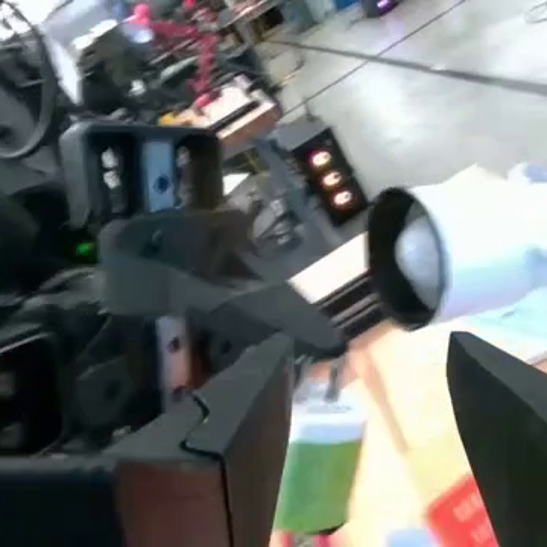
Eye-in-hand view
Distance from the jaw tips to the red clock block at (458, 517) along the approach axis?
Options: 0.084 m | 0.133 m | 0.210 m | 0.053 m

0.133 m

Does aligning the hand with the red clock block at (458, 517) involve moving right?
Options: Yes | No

Yes

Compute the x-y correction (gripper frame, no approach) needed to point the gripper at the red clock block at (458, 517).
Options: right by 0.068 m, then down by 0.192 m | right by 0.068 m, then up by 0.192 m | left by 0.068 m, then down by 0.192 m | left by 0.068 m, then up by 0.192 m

right by 0.068 m, then down by 0.192 m

